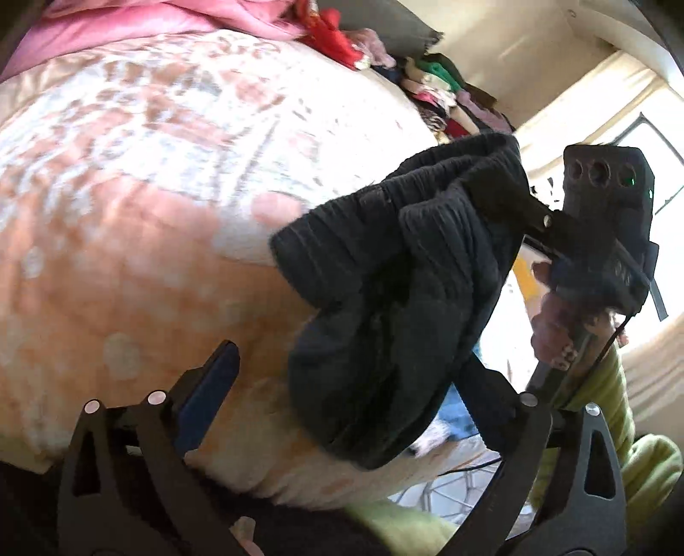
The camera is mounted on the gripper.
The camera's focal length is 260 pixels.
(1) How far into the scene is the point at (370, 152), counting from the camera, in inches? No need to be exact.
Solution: The camera is 15 in from the point at (370, 152).
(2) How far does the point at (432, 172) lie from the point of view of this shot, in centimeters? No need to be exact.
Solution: Close to 11 cm.
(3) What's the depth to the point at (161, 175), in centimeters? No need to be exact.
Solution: Roughly 15 cm.
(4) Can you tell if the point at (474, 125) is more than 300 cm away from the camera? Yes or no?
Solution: No
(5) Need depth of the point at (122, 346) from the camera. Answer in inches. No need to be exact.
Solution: 4 in.
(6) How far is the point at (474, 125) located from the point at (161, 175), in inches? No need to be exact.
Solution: About 78 in, straight-line.
